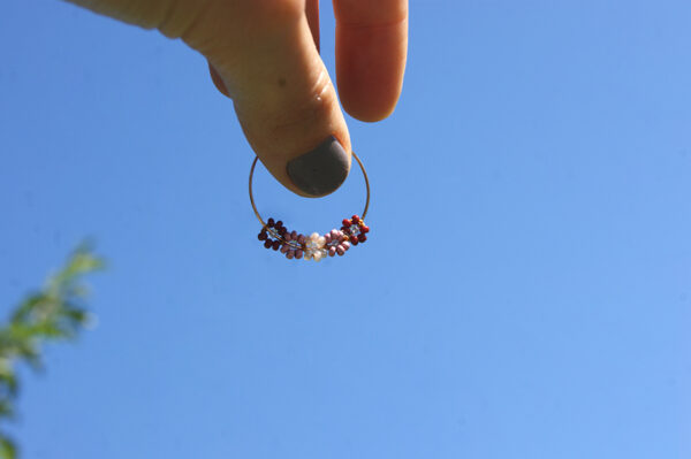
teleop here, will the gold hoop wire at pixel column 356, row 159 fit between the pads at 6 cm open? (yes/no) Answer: yes
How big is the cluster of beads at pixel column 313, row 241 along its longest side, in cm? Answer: 2.3 cm
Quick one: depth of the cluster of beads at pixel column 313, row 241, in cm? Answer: 21.7 cm
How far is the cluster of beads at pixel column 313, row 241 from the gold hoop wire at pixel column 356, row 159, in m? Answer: 0.021 m
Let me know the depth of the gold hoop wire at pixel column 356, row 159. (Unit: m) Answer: 0.223 m
